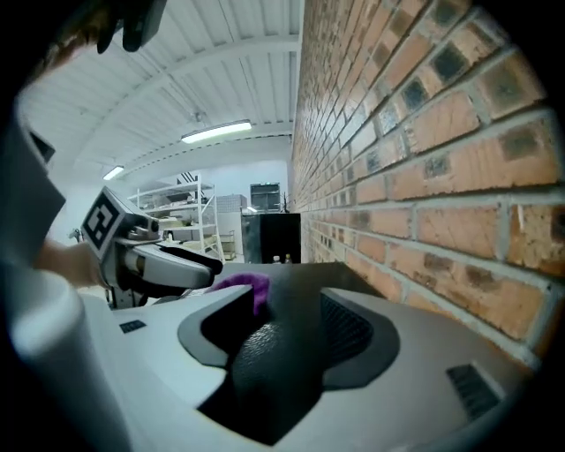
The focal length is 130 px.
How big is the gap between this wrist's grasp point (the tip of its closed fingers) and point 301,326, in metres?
0.097

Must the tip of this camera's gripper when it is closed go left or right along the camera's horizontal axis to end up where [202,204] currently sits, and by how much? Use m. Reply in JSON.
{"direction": "left", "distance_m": 1.626}

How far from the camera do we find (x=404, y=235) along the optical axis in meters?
0.168

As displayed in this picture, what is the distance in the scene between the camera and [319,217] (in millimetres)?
755

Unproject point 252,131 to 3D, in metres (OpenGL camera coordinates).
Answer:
(-0.638, 1.842, -2.340)

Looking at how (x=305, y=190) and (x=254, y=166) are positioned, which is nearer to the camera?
(x=305, y=190)

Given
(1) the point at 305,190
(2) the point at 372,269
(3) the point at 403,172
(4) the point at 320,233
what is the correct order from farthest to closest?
(1) the point at 305,190, (4) the point at 320,233, (2) the point at 372,269, (3) the point at 403,172

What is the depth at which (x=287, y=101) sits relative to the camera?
64.30 inches

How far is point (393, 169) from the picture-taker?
182 mm

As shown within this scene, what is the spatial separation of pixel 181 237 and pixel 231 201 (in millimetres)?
1879

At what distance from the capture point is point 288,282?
27.2 cm

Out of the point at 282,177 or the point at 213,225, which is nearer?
the point at 213,225

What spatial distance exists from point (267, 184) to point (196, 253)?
407.9 centimetres

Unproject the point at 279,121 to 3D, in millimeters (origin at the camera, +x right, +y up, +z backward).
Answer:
(-81, 1915, -2167)

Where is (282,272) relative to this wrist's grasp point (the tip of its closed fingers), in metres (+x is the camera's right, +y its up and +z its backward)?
(0.003, -0.075, -0.219)

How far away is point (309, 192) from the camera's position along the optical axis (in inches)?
39.94

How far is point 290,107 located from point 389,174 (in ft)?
7.874

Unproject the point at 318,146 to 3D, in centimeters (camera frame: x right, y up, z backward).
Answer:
(18.4, 40.3, -64.3)

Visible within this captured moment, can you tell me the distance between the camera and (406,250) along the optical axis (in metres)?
0.163

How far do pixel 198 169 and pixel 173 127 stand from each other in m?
1.147

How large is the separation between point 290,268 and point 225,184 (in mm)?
4232

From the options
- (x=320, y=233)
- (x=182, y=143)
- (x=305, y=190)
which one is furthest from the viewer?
(x=182, y=143)

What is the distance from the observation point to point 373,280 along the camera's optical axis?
24.5 cm

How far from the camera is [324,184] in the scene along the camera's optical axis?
1.980 feet

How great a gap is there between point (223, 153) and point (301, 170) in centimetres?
233.6

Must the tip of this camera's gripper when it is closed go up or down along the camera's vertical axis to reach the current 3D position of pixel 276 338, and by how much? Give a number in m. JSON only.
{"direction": "down", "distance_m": 0.085}

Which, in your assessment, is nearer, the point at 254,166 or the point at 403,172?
the point at 403,172
